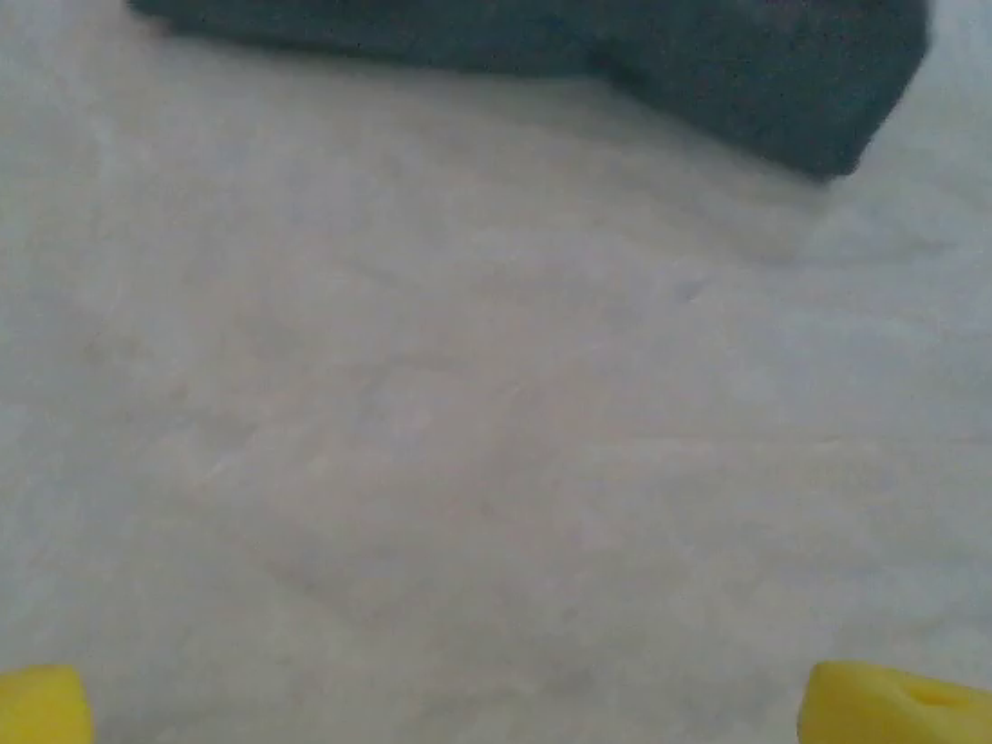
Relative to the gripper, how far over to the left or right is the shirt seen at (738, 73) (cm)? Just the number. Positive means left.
-9.1

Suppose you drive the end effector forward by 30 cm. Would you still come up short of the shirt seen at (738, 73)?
No.

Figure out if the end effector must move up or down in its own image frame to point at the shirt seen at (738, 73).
up

